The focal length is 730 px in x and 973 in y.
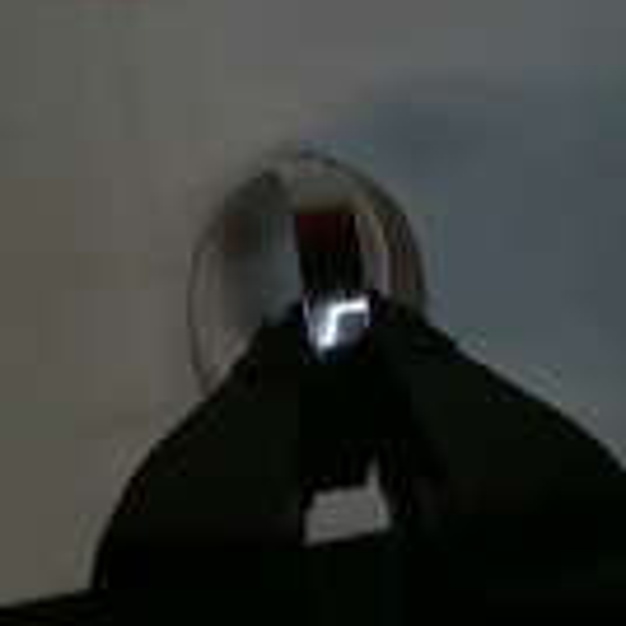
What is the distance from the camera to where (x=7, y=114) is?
197 millimetres

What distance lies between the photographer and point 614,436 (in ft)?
0.758

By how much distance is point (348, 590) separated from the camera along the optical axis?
0.775 feet

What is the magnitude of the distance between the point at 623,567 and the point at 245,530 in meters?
0.038

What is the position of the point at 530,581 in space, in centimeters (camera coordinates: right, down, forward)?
(2.1, 2.0, 7.3)

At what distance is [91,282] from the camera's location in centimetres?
20.9

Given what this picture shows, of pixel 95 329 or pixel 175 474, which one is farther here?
pixel 95 329

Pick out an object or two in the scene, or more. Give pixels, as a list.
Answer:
- round metal cutter (310,263)

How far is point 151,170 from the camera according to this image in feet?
0.667

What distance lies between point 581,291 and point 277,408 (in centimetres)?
14.8

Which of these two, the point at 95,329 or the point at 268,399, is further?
the point at 95,329

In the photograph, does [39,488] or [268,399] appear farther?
[39,488]

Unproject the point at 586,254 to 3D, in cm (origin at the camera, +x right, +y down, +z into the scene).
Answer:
(8.1, -1.3, 21.8)

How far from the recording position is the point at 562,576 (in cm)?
7.3

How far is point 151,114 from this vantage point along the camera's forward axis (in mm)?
200

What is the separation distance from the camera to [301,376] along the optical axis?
10.9cm

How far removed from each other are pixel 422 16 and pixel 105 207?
0.098 meters

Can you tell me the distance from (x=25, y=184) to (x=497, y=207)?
0.135m
